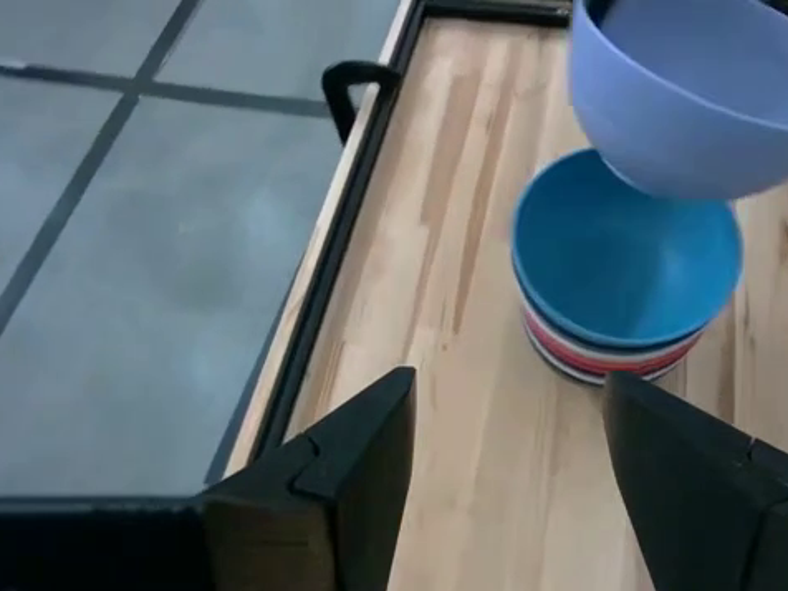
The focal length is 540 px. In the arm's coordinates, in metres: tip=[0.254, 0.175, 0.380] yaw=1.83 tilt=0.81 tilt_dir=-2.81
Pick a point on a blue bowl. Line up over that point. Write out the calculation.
Blue bowl: pixel (626, 255)
Spot straight below the gripper: (522, 525)
Error right in the picture ≈ 0.089 m
Error up in the picture ≈ 0.185 m
Picture right, in the arm's axes = (cos(yaw), sin(yaw)) = (cos(1.83), sin(1.83)) = (-0.256, 0.967)
Picture up, in the arm's axes = (-sin(yaw), cos(yaw)) = (-0.967, -0.256)
Move = error right * picture right + error up * picture up = 0.089 * (-0.256, 0.967) + 0.185 * (-0.967, -0.256) = (-0.202, 0.039) m
Target = tip + move = (0.254, 0.175) + (-0.202, 0.039) = (0.052, 0.214) m
Distance to move = sqrt((-0.202)^2 + 0.039^2) = 0.206 m
Already lined up (within 0.02 m)? 0.206 >= 0.02, so no
